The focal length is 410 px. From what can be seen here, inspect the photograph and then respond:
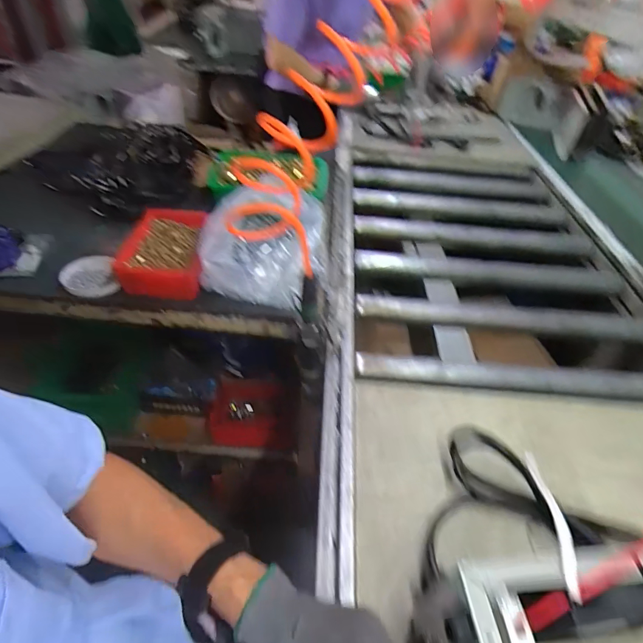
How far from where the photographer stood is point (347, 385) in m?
0.60

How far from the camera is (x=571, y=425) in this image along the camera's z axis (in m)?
0.56

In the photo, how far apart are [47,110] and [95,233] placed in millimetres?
751

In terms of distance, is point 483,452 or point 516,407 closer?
point 483,452

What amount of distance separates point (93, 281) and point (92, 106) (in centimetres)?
171.7

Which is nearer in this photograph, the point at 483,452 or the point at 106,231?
the point at 483,452

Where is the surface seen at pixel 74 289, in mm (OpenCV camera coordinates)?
(-409, -53, 673)

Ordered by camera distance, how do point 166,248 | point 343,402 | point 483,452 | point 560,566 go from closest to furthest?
point 560,566, point 483,452, point 343,402, point 166,248

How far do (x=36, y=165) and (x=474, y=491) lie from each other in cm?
111.0

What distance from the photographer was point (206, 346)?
3.362 feet

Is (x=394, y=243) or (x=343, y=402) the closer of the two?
(x=343, y=402)

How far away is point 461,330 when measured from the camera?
79.8cm

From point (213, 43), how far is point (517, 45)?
1681 mm

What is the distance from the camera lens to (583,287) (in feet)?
2.94

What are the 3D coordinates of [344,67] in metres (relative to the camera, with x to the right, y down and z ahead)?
(0.081, -0.900, 1.438)

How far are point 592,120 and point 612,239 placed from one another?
1.669ft

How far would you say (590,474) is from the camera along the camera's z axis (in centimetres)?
50.8

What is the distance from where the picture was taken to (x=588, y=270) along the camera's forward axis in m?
0.92

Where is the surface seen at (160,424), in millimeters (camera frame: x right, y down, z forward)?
(-388, 248, 977)

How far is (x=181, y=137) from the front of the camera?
1.01 metres

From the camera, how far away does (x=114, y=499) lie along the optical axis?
0.37m

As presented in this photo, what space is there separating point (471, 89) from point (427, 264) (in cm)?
130.8

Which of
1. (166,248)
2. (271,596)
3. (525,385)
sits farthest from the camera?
(166,248)
